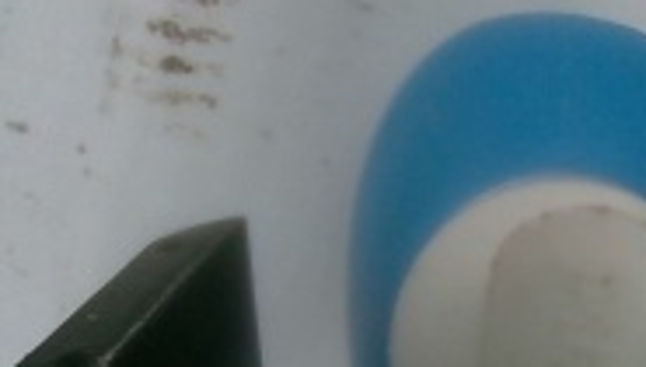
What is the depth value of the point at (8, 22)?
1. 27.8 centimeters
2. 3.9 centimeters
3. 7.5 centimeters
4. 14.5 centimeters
1
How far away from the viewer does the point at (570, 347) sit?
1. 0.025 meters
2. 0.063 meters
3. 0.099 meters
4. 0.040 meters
2
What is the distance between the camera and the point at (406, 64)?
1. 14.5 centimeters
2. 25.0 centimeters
2
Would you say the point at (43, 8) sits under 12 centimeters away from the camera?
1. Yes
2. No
2
